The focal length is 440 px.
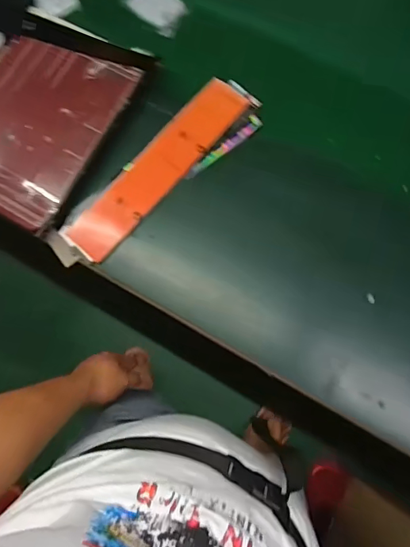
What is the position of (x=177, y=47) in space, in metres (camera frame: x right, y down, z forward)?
(-0.058, -0.488, 0.909)

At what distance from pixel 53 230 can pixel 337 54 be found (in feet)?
2.28

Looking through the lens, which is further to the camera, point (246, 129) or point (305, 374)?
point (305, 374)

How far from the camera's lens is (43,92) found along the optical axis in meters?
0.72

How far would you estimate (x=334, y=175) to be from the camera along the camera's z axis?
39.13 inches

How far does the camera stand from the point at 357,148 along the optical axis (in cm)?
96.2

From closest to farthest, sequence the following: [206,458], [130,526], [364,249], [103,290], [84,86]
[130,526], [206,458], [84,86], [364,249], [103,290]

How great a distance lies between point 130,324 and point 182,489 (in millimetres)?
1341

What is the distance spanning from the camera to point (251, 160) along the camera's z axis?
1.03 metres

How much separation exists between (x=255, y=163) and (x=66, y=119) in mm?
473

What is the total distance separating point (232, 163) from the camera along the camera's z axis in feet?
3.38

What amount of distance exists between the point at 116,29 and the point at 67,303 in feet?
3.49

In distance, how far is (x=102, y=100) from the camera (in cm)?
70.7

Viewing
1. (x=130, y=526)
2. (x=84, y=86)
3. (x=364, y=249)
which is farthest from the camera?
(x=364, y=249)

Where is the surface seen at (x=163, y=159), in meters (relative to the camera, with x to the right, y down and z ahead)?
(-0.070, -0.191, 0.723)

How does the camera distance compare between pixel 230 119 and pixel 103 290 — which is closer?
pixel 230 119

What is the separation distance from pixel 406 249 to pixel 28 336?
1306 millimetres

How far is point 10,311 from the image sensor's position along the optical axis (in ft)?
5.36

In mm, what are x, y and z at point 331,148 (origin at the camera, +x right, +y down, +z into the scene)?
(286, -285, 985)

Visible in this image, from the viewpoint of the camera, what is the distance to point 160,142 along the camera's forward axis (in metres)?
0.72

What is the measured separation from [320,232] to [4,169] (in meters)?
0.68

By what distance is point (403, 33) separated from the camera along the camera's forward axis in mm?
843

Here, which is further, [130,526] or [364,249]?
[364,249]
